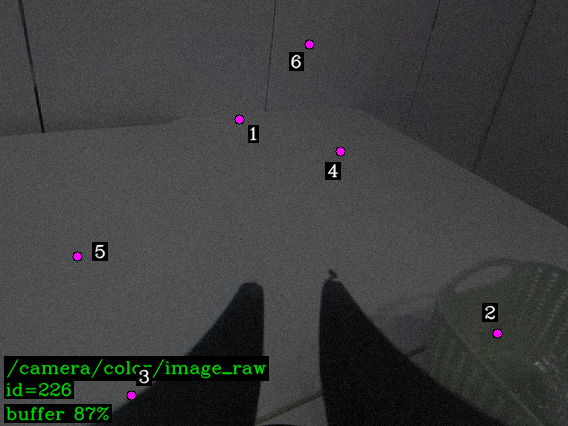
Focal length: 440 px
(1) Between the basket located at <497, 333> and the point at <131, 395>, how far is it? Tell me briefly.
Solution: roughly 310 mm
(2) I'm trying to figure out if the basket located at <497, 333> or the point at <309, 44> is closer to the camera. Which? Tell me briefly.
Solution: the basket located at <497, 333>
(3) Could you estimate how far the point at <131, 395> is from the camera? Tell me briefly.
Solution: 325 mm or so.
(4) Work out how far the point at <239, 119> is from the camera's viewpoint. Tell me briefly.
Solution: That's 826 mm.
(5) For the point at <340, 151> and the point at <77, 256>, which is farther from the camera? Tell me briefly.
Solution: The farther one is the point at <340, 151>.
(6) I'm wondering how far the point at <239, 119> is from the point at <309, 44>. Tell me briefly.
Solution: I get 204 mm.
